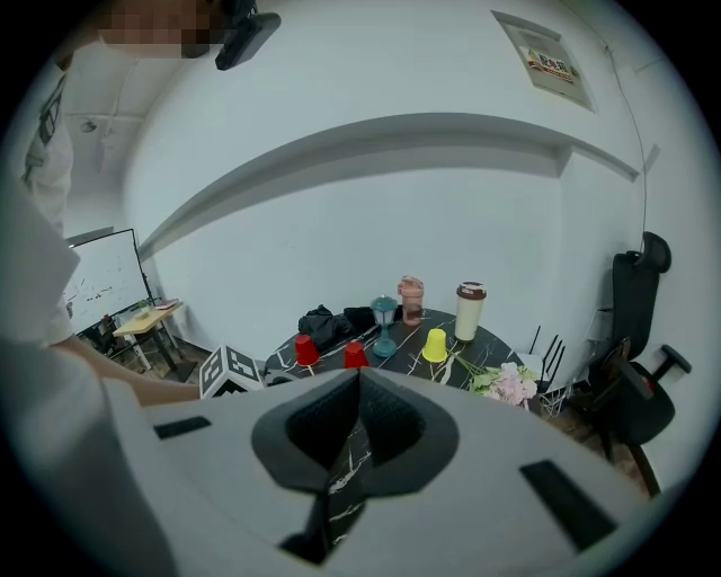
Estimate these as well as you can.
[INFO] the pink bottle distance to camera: 24 in
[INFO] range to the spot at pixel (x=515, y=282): 25 in
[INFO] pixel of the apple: not found
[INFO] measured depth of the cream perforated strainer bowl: no cream perforated strainer bowl in view
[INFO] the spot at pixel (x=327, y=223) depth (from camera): 30 in
